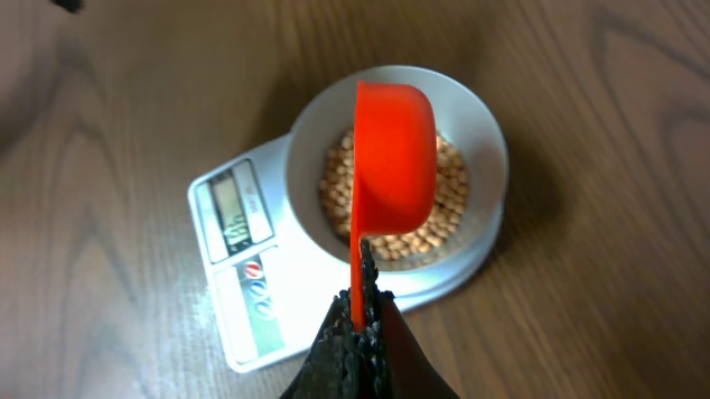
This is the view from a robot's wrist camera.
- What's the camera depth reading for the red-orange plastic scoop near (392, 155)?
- 100 mm
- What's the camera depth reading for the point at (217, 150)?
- 316 mm
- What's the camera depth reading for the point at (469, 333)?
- 242 mm
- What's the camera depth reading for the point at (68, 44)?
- 387 mm
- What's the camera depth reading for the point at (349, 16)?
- 332 mm
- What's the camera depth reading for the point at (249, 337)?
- 249 mm
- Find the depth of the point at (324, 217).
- 230 mm
